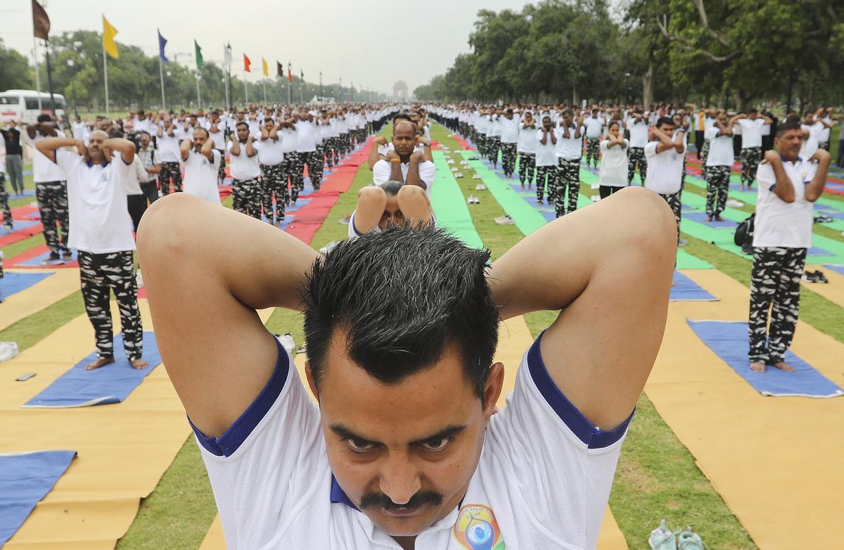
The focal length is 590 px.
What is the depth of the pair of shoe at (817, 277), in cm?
753.9
